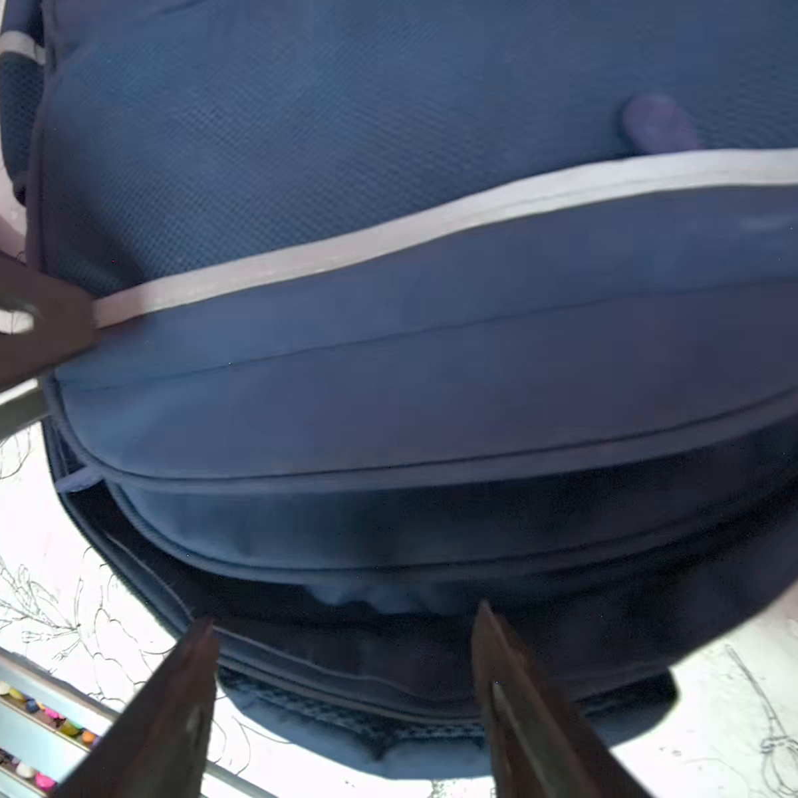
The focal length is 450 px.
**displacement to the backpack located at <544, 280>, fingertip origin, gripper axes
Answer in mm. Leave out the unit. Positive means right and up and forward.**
(+50, +60, +52)

